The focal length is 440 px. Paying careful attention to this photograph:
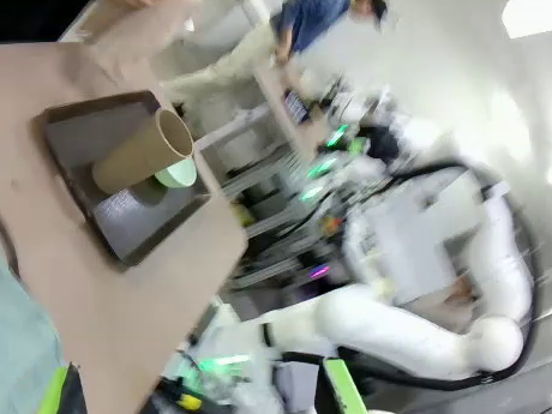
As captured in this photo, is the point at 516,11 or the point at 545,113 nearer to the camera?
the point at 516,11

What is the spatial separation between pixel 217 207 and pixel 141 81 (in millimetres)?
356

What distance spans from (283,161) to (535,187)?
2.831m

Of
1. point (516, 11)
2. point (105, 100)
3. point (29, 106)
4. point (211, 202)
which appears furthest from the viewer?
point (516, 11)

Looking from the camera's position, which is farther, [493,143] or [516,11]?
[493,143]

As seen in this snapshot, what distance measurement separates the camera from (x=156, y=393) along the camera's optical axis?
2.561 feet

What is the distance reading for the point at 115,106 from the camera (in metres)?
0.816

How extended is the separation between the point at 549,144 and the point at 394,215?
6.401ft

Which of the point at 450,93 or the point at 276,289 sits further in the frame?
the point at 450,93

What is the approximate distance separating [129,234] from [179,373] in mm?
360

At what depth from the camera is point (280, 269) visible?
8.493 ft

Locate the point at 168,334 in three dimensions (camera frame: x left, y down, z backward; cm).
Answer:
(17.8, 21.2, -69.0)

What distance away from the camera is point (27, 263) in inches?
19.52

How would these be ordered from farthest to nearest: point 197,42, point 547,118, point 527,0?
point 197,42 → point 547,118 → point 527,0

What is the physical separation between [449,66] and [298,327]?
377.9cm

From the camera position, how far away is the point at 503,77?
3.686m

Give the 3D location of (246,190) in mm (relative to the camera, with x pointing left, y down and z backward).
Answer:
(191, -112, -2857)

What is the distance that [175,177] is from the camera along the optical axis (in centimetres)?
81.6

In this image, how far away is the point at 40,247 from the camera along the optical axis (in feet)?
1.727

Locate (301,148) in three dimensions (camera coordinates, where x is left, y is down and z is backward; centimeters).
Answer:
(-12.8, -28.7, -210.9)

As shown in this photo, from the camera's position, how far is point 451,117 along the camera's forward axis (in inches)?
159.16

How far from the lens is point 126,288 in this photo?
648 mm

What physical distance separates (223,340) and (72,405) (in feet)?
3.055
